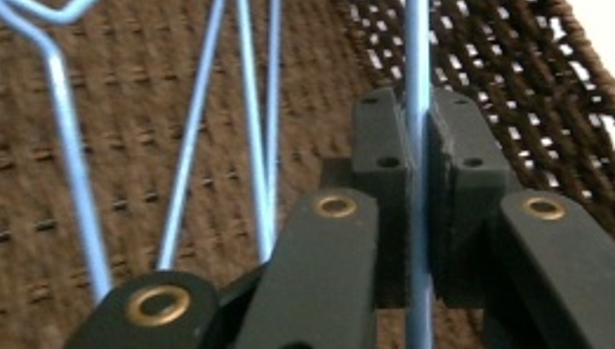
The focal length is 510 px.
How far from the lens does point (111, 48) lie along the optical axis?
227 mm

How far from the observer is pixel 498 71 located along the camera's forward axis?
0.22m

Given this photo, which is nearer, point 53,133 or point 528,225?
point 528,225

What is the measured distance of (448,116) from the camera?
10.2cm

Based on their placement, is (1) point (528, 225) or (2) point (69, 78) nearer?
(1) point (528, 225)

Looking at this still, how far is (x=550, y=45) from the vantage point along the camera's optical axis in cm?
19.3

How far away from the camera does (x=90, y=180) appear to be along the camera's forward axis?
201 millimetres

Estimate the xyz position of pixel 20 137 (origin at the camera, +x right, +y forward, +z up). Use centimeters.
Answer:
(-10.1, 19.7, 1.3)

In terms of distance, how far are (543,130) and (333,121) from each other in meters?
0.10

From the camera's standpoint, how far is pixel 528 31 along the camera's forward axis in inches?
7.87

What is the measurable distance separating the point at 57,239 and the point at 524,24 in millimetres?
194

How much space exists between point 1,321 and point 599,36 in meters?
0.52

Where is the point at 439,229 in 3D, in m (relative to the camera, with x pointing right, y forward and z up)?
(0.024, 0.091, -0.010)

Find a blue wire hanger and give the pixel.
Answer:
[415,71]

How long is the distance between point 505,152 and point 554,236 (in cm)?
16.2

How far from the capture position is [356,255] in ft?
0.22

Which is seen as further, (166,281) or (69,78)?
(69,78)

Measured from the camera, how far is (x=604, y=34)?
0.47 metres
